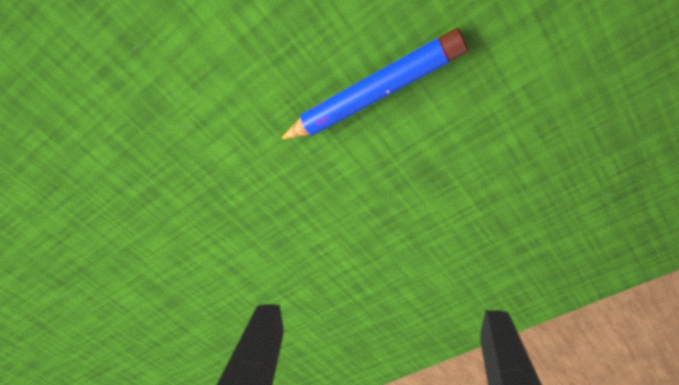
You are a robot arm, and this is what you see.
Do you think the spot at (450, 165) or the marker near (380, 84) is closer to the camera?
marker near (380, 84)
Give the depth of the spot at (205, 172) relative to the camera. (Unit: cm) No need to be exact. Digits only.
32
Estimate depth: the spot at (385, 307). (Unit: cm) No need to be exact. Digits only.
38
